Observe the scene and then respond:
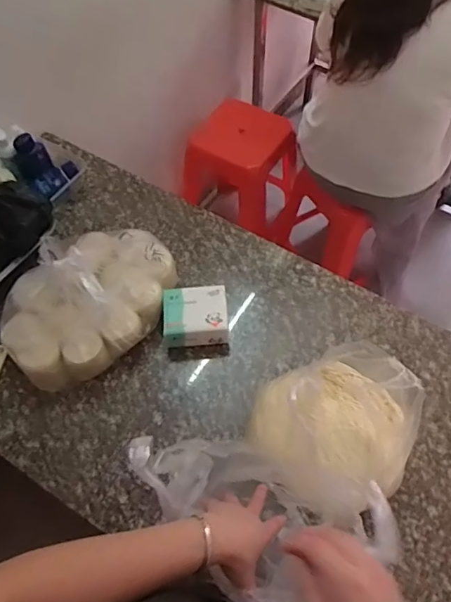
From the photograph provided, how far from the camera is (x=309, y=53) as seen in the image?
2.01 metres

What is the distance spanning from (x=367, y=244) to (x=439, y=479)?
0.87 meters

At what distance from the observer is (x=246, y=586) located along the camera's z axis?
0.51 meters

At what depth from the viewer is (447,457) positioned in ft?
2.48

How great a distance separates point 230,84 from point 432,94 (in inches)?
33.92

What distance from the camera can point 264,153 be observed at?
5.104 feet

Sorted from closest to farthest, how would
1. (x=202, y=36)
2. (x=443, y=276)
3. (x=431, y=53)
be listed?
(x=431, y=53)
(x=202, y=36)
(x=443, y=276)

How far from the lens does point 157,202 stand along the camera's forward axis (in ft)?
3.43

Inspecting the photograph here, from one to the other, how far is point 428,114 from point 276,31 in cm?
86.4

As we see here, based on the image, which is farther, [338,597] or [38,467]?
[38,467]

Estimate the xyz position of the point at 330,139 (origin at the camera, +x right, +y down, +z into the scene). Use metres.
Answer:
(0.277, -0.423, 1.276)

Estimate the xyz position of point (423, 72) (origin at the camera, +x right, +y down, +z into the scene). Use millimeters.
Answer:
(420, -484, 1027)

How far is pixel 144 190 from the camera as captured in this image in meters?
1.06

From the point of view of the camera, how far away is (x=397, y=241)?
1430 mm

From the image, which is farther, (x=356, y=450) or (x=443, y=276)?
(x=443, y=276)

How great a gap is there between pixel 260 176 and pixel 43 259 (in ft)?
3.20

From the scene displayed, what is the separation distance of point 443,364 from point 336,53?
72.0 cm

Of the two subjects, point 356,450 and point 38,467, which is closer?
point 356,450

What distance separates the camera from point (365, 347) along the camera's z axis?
0.72 meters

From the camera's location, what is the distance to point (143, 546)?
44.9 centimetres

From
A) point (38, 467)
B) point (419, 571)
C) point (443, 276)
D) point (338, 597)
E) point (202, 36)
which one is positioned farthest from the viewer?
point (443, 276)

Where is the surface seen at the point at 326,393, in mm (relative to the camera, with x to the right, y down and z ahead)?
(156, 143, 744)

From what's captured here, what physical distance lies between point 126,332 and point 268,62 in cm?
135.5
